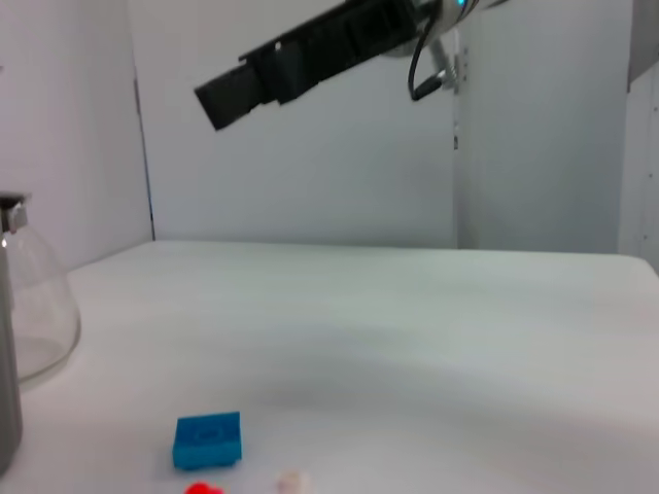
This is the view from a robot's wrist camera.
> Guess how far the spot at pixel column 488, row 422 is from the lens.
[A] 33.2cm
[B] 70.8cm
[A]
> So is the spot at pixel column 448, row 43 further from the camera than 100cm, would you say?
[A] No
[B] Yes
[A]
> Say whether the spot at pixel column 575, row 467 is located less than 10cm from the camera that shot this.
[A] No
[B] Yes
[A]
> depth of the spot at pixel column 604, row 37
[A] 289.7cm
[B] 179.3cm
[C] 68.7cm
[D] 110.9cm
[C]
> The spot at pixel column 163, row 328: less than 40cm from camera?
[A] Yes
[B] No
[B]
